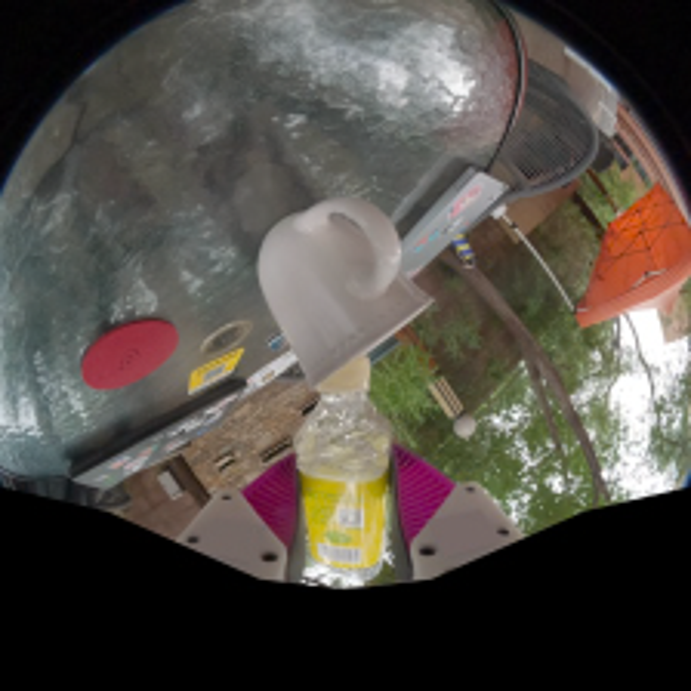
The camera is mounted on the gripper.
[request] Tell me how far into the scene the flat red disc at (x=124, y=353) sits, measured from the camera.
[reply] around 13.7 centimetres
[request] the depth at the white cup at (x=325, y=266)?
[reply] around 12.6 centimetres
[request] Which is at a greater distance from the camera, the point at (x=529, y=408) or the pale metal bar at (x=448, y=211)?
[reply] the point at (x=529, y=408)
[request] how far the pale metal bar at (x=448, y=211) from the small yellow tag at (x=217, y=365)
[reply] around 33.4 centimetres
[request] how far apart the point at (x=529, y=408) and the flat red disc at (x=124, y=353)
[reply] around 390.3 centimetres
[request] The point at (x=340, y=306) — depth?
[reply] around 12.5 centimetres
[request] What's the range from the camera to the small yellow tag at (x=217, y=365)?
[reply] around 30.4 centimetres
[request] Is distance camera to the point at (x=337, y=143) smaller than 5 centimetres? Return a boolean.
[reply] false
